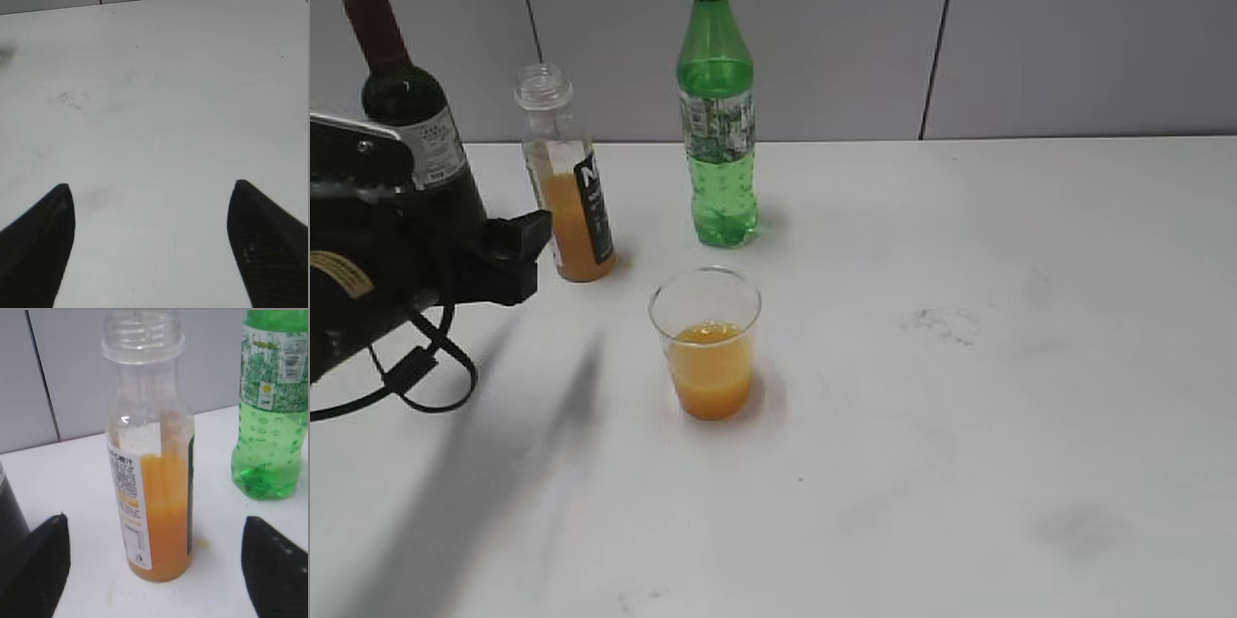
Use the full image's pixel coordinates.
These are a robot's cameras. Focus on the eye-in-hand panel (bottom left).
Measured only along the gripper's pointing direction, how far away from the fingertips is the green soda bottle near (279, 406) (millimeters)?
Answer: Around 131 mm forward.
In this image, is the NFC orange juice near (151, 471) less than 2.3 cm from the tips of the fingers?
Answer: no
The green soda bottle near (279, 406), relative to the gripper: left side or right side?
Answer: That's right.
